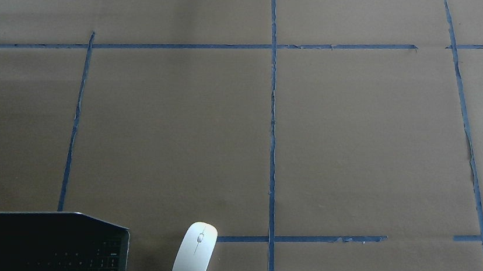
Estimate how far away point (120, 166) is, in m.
0.799
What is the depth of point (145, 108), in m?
0.847
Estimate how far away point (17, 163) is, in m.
0.797
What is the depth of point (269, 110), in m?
0.846
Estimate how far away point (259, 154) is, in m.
0.814
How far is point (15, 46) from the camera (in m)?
0.890
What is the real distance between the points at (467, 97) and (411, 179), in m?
0.219
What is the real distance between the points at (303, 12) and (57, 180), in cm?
61.6
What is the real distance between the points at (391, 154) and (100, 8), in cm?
71.7
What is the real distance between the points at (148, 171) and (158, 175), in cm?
2.2
